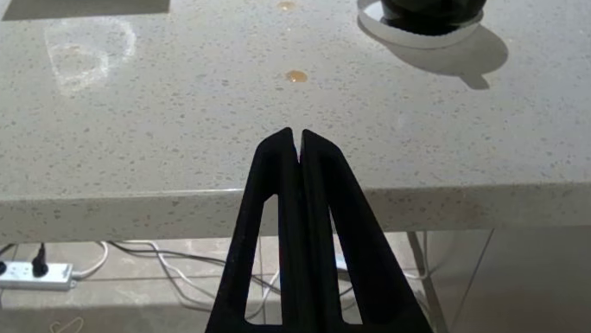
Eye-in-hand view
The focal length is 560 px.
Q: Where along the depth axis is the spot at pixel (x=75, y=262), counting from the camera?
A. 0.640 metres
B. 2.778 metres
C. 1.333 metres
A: C.
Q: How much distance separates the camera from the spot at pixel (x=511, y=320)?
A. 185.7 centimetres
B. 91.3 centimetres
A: B.
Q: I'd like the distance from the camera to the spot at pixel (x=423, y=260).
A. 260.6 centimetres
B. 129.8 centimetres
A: B.
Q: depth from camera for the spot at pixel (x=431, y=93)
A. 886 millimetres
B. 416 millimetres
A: B.
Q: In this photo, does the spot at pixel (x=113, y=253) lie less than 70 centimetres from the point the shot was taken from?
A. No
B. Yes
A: A.
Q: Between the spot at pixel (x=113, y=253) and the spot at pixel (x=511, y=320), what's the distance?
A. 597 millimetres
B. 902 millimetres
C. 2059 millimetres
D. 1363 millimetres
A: B.
